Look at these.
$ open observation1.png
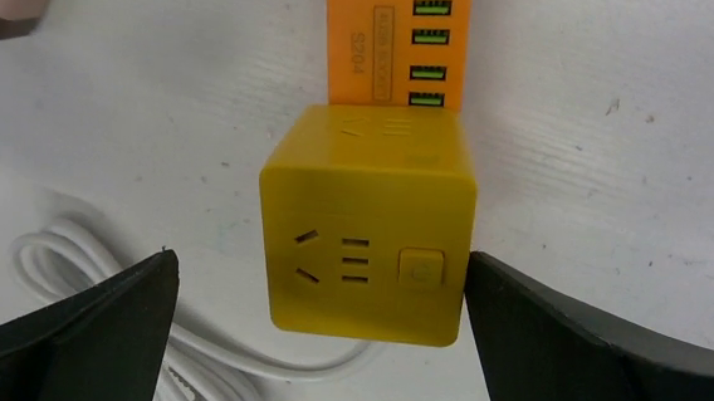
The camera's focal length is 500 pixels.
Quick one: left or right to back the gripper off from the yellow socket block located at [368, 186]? left
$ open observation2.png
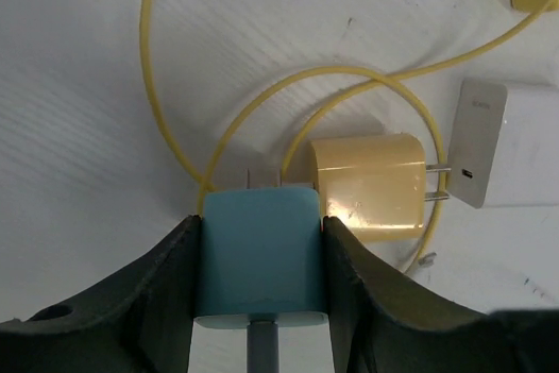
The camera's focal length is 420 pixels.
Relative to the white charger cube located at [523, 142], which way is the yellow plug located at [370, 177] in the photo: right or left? left
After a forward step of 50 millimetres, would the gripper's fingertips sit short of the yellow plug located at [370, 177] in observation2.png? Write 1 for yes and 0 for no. 0
